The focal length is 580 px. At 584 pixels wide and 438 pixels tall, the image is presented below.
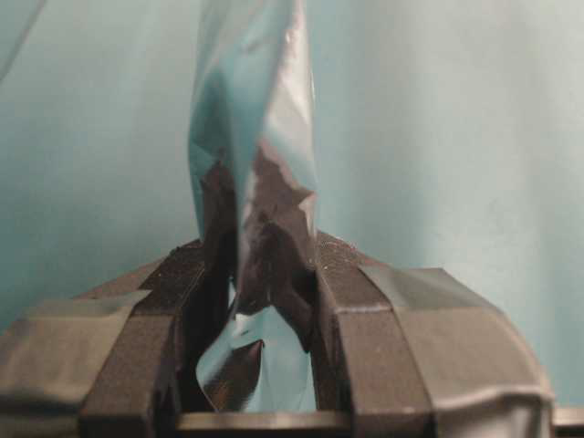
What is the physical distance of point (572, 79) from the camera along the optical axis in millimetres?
221

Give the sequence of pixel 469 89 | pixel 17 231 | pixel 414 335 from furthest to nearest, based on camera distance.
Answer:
pixel 469 89
pixel 17 231
pixel 414 335

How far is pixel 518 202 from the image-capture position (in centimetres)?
18.3

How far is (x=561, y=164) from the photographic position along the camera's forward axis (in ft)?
0.64

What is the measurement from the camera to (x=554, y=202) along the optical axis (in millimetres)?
184

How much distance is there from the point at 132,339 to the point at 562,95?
194 millimetres

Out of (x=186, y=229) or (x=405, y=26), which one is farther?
(x=405, y=26)

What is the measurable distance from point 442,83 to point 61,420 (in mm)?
186

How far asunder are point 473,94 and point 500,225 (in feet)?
0.19

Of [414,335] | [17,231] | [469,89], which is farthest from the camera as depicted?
[469,89]

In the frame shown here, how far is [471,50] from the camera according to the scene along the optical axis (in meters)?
0.23

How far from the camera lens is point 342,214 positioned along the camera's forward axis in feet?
0.58

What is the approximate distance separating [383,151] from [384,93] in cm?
2.8

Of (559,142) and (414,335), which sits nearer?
(414,335)

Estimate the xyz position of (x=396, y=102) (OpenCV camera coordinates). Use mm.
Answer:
(41, -40, 208)

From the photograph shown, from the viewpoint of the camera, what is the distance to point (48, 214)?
0.17 m

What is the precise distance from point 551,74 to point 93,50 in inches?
6.81

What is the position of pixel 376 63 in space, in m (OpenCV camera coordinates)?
(0.036, -0.058, 0.220)

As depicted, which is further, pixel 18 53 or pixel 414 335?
pixel 18 53

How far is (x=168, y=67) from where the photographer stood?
20.9 cm

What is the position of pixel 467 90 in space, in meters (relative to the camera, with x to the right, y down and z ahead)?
(0.068, -0.046, 0.213)

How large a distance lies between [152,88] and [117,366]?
14.5 centimetres

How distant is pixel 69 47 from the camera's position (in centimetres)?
21.1
